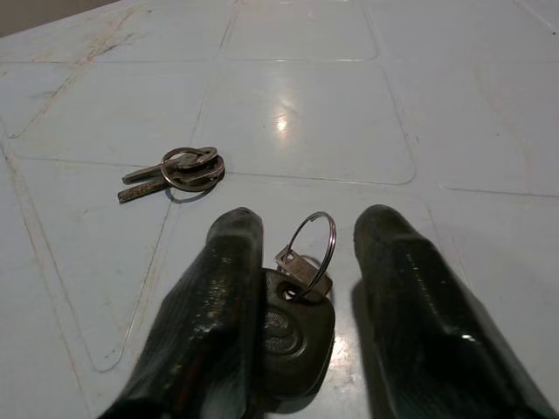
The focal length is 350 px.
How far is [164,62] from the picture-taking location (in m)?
0.27

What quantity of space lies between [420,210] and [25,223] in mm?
168

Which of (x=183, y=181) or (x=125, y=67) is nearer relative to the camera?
(x=183, y=181)

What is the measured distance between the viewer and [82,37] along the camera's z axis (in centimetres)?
31.9

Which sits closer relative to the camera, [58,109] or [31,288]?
[31,288]

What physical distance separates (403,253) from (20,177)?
0.625ft

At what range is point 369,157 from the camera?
0.548 feet

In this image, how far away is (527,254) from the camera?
0.12 m

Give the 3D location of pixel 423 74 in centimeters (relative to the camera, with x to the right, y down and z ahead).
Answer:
(8.9, -8.0, 21.7)

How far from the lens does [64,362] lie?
0.364 feet

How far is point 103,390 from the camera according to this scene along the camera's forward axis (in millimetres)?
104

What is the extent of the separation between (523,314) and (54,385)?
5.65 inches

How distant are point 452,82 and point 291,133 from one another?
4.10 inches

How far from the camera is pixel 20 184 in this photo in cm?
17.6

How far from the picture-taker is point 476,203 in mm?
142

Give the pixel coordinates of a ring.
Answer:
(333,237)

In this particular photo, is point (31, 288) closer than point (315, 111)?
Yes

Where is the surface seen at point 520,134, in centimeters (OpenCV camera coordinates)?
(11.6, -3.4, 16.9)
